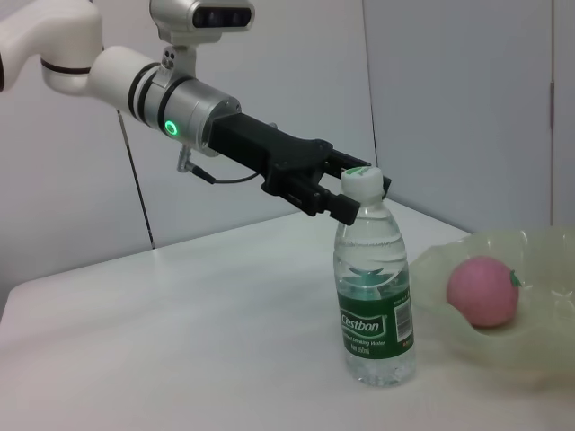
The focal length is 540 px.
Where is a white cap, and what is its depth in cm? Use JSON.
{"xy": [360, 179], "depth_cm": 40.6}
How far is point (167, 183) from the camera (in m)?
0.849
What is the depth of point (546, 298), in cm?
53.9
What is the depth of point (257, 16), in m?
0.815
